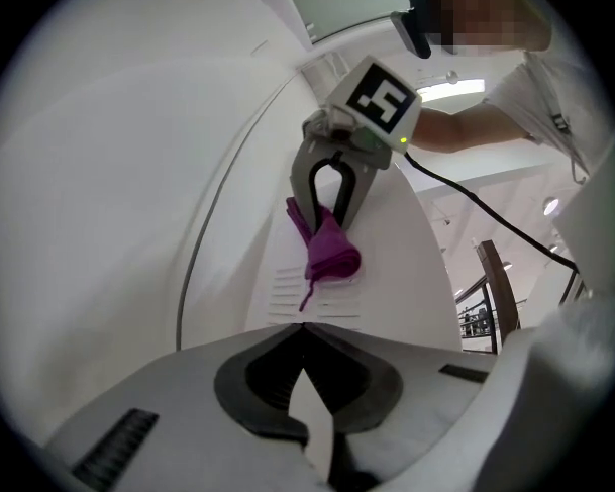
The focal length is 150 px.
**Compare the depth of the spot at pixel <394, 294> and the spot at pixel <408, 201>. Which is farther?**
spot at pixel <408, 201>

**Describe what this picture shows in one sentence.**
A wide-angle view from a gripper shows a person at the upper right with another hand-held gripper, which is pinching a purple cloth in front of a white surface with slits.

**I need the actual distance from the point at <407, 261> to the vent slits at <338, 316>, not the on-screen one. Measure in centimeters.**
10

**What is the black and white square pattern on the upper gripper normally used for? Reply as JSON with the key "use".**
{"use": "letting a camera identify and track the position of the thing it is attached to"}

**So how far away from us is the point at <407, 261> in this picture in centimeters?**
15

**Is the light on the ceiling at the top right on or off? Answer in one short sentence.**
The ceiling light is on.

